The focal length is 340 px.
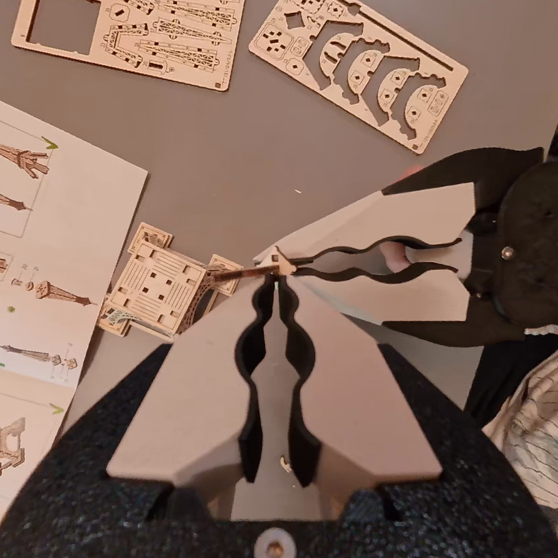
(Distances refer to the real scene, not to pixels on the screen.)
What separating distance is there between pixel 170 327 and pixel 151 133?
159 millimetres

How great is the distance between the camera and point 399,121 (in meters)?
0.302

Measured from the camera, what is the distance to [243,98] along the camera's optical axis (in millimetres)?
293

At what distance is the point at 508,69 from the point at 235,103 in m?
0.239

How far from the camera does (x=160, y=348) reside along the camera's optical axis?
0.306ft

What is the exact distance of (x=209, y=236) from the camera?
0.881ft

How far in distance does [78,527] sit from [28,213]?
24.2 centimetres

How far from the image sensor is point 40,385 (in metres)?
0.233

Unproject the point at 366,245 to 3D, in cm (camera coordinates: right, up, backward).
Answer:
(3.9, 1.4, -15.5)

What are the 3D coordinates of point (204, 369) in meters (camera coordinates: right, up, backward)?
(-0.019, -0.024, -0.086)

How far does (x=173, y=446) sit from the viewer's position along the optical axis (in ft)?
0.214

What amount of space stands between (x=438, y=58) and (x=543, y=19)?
110 mm

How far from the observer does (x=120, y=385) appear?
8.1 centimetres

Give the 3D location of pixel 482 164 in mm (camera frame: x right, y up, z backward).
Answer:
(87, 48, -154)

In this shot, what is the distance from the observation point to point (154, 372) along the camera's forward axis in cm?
8.5

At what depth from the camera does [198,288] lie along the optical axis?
22.6cm
